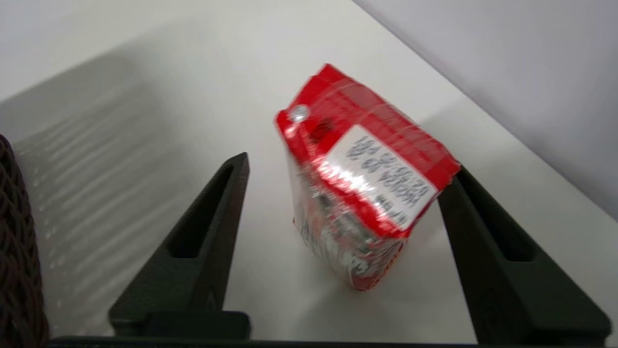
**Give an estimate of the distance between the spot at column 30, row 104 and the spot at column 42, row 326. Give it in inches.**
approx. 7.0 inches

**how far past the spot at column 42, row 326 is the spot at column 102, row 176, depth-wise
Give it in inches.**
approx. 1.9 inches

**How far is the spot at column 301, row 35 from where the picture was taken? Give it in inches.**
approx. 9.7 inches

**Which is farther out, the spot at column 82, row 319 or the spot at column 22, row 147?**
the spot at column 22, row 147

